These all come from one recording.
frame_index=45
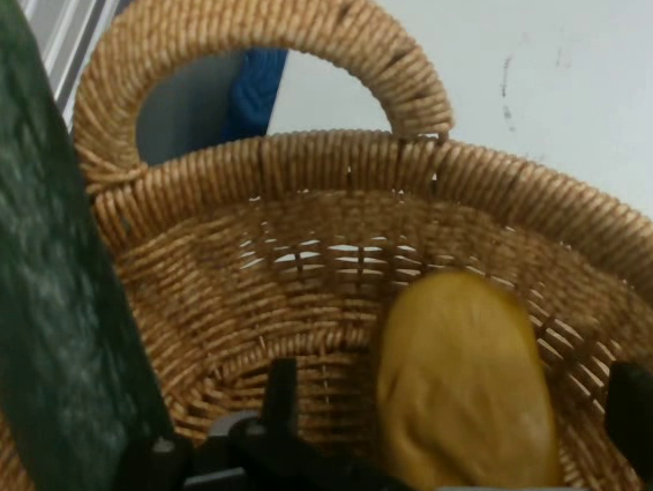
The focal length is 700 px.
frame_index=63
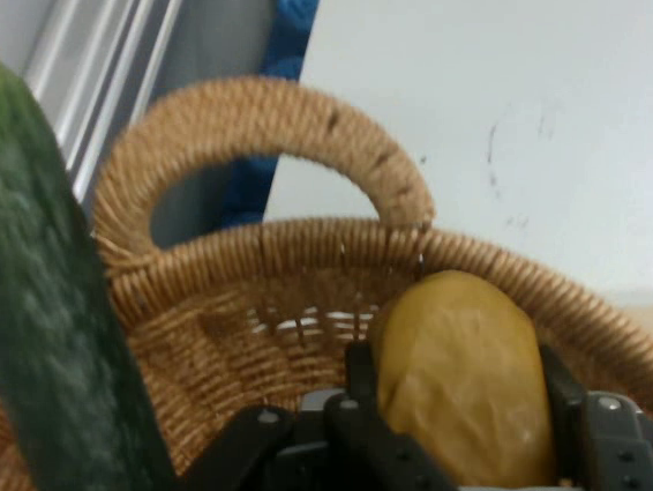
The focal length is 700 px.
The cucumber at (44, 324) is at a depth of 7.5 inches.
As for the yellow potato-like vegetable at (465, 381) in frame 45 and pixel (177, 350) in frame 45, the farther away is pixel (177, 350) in frame 45.
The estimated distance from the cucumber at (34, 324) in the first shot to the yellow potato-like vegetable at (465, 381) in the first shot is 4.2 inches.
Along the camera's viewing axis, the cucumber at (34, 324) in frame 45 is 6.6 inches out.
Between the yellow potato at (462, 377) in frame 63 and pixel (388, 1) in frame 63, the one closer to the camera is the yellow potato at (462, 377) in frame 63.
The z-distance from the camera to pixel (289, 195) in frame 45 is 8.6 inches.
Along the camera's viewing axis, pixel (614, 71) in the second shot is 13.3 inches out.
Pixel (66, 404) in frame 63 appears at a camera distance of 7.4 inches.
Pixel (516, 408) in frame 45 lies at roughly 7.0 inches from the camera.
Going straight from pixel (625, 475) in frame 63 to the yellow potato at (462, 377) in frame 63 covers 1.9 inches.
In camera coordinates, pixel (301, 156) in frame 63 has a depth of 7.7 inches.
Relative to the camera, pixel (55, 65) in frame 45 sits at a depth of 16.6 inches.
